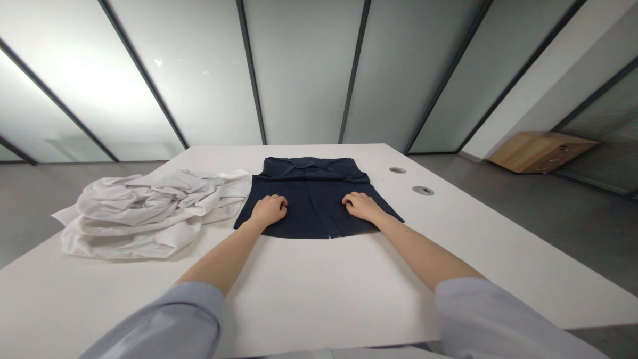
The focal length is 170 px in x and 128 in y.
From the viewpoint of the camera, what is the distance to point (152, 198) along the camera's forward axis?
36.2cm

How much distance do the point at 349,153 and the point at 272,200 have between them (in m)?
0.61

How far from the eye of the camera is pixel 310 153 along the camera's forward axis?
2.949 feet

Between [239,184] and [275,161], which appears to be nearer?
[239,184]

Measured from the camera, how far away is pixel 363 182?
2.135 feet

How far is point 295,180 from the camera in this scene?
627mm

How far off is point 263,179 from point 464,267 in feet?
1.91

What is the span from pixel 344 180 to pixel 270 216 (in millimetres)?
344

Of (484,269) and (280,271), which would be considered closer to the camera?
(280,271)

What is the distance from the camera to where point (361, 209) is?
457mm

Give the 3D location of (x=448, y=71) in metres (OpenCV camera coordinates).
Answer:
(1.279, -1.431, 1.758)

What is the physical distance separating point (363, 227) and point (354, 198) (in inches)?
4.14

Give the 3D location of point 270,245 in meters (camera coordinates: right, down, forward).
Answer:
(-0.116, 0.205, 0.384)

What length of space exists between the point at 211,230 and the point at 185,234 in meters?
0.07

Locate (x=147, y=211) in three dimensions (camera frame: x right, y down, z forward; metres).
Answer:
(-0.406, 0.100, 0.355)

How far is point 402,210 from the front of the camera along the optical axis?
0.54 metres

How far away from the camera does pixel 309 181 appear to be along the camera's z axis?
631mm

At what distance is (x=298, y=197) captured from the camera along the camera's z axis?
21.40 inches

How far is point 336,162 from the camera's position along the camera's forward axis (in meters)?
0.80

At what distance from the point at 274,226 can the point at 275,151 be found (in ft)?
1.95

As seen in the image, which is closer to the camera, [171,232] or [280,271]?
[280,271]

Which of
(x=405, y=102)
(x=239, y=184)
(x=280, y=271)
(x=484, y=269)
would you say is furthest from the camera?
(x=405, y=102)

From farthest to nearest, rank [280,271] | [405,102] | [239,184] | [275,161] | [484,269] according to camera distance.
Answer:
1. [405,102]
2. [275,161]
3. [239,184]
4. [484,269]
5. [280,271]
